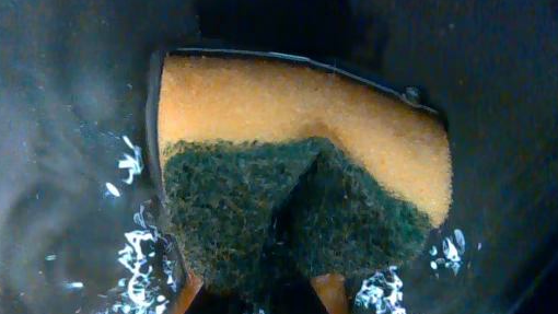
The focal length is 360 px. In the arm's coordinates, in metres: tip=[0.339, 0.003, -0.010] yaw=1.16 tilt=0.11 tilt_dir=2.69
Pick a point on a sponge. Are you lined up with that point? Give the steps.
Sponge: at (290, 146)
Spot straight below the gripper: (253, 268)
Error right in the picture ≈ 0.007 m
Error up in the picture ≈ 0.039 m
Picture right, in the arm's axes = (cos(yaw), sin(yaw)) = (cos(1.16), sin(1.16)) = (0.399, 0.917)
Picture up, in the arm's axes = (-sin(yaw), cos(yaw)) = (-0.917, 0.399)
Move = error right × picture right + error up × picture up = 0.007 × (0.399, 0.917) + 0.039 × (-0.917, 0.399) = (-0.033, 0.022) m
Goal = tip + move = (0.339, 0.003) + (-0.033, 0.022) = (0.306, 0.025) m
Distance to move = √((-0.033)² + 0.022²) = 0.040 m
Lined up (within 0.02 m)? 0.040 ≥ 0.02, so no
